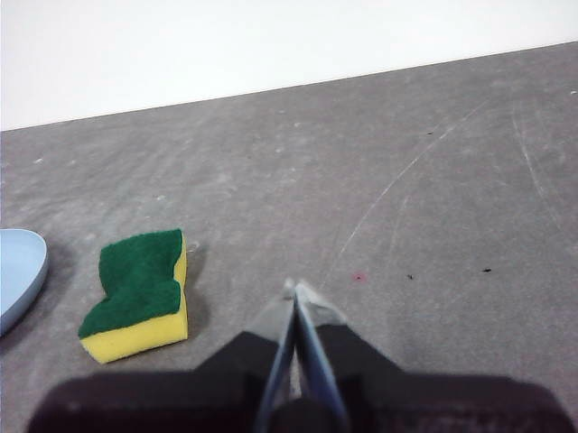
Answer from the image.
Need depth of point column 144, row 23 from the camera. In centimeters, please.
70.9 cm or so.
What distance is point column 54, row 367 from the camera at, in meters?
0.286 m, roughly.
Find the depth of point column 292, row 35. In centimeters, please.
Depth: 69.8 cm.
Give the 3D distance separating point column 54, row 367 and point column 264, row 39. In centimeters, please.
Somewhere around 59.9 cm.
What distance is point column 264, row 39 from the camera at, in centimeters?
About 70.6 cm from the camera.
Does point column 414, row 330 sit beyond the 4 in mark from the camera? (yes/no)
yes
